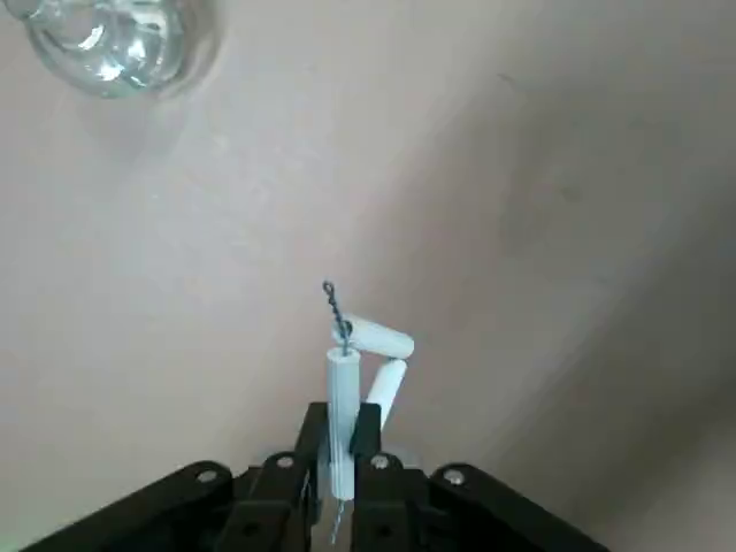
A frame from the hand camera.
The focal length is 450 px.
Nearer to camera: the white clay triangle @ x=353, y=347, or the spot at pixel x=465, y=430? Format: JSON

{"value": "white clay triangle @ x=353, y=347"}

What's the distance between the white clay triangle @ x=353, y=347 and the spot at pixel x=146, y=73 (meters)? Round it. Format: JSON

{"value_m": 0.22}

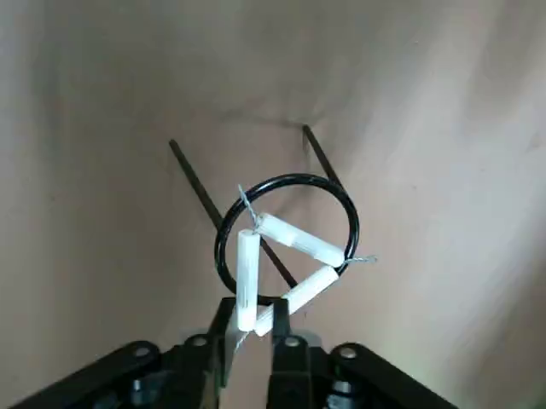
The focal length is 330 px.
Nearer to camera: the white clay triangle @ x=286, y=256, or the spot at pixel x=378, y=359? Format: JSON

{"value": "spot at pixel x=378, y=359"}

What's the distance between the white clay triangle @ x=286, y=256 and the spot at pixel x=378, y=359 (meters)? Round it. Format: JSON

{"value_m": 0.24}

